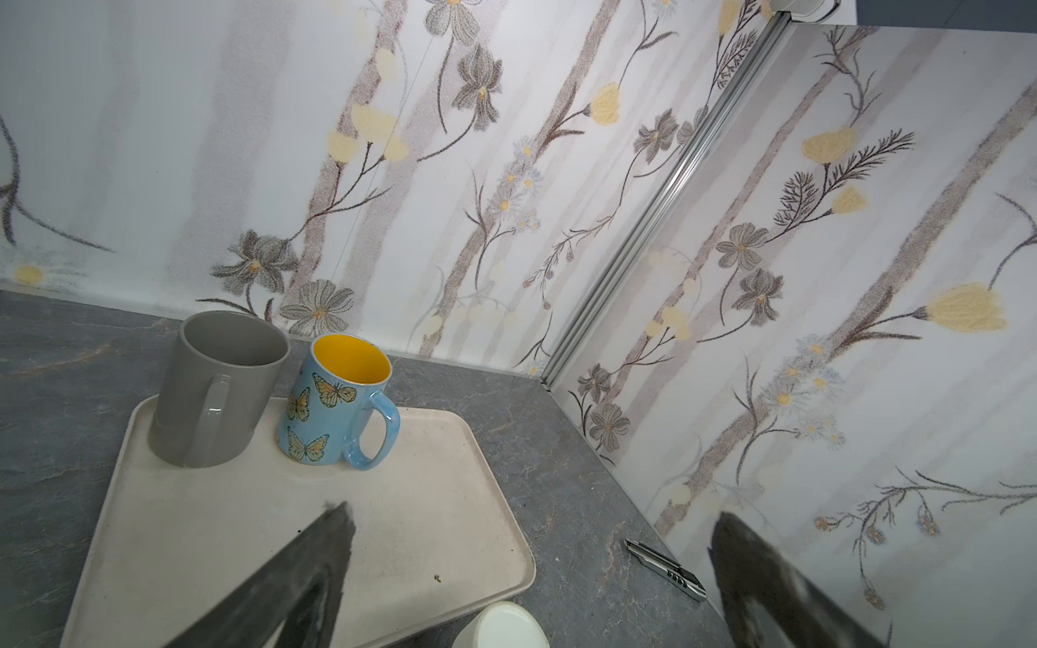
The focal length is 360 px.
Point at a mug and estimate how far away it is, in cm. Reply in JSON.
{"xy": [336, 395], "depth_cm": 36.1}
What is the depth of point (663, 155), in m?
0.840
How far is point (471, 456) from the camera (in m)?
0.552
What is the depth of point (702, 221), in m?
0.823
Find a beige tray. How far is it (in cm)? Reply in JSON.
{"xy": [189, 527], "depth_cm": 29.0}
